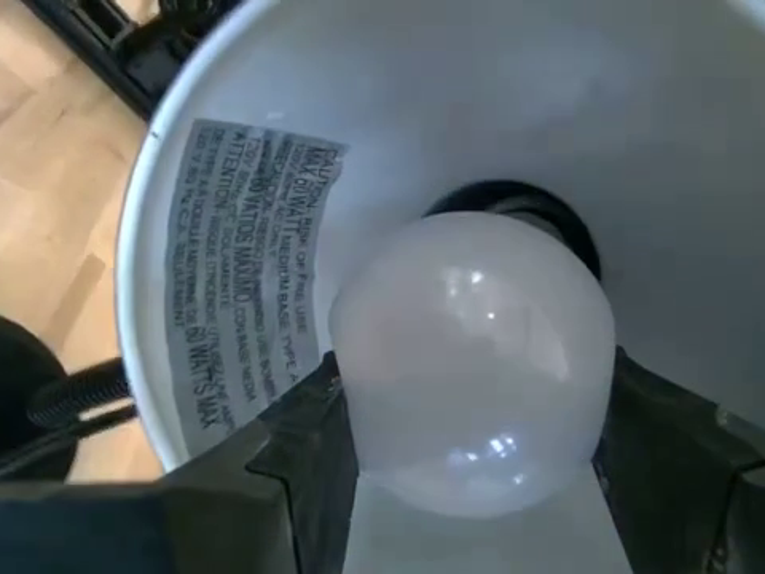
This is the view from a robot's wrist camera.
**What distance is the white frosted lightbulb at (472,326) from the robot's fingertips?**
Approx. 2.7cm.

